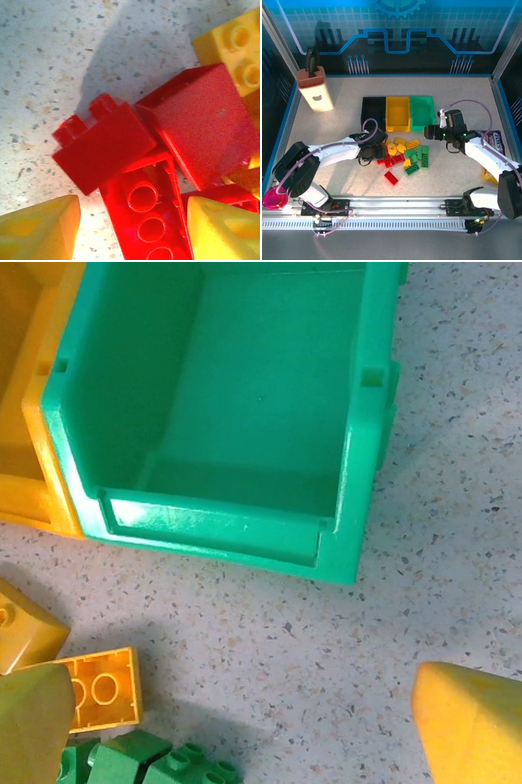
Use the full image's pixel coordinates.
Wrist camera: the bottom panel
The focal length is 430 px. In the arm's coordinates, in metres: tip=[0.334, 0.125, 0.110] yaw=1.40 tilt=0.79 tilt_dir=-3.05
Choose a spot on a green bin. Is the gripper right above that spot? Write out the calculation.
Green bin: at (246, 539)
Spot straight below the gripper: (299, 671)
Error right in the image ≈ -0.014 m
Error up in the image ≈ 0.050 m
Image right, in the arm's axes = (cos(yaw), sin(yaw)) = (cos(1.40), sin(1.40)) = (0.170, 0.985)
Image up, in the arm's axes = (-sin(yaw), cos(yaw)) = (-0.985, 0.170)
Move = error right * image right + error up * image up = -0.014 * (0.170, 0.985) + 0.050 * (-0.985, 0.170) = (-0.052, -0.005) m
Goal = tip + move = (0.334, 0.125) + (-0.052, -0.005) = (0.282, 0.120) m
Distance to move = sqrt((-0.052)^2 + (-0.005)^2) = 0.052 m
Lined up (within 0.02 m)? 0.052 >= 0.02, so no
